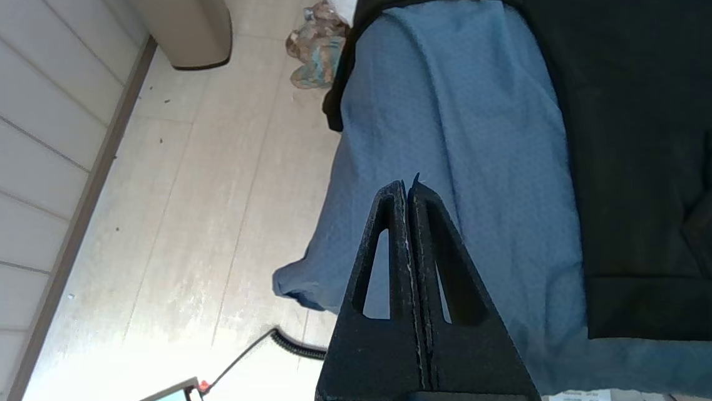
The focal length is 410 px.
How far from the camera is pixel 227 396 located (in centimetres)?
91.5

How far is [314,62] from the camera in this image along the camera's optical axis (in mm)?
1166

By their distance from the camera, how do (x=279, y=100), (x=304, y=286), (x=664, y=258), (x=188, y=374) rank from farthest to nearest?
(x=279, y=100)
(x=188, y=374)
(x=304, y=286)
(x=664, y=258)

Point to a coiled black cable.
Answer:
(294, 348)

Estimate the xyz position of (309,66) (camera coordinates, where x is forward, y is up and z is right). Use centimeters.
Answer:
(118.6, 38.4, -13.4)

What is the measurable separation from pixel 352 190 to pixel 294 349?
0.631 m

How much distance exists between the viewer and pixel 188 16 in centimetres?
103.4

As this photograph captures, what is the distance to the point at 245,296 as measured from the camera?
3.239 feet

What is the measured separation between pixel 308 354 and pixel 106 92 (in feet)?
2.756

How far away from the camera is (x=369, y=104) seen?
0.475m

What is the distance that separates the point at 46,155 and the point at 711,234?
3.862 feet

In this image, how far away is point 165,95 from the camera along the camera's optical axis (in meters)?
1.177

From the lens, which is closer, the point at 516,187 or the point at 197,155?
the point at 516,187

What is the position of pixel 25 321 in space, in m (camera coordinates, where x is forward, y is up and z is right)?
(0.949, -0.278, -0.760)

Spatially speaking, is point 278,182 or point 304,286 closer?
point 304,286

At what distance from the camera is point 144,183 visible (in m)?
1.091

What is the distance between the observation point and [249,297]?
0.987 m

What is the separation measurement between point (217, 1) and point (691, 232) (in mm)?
1153
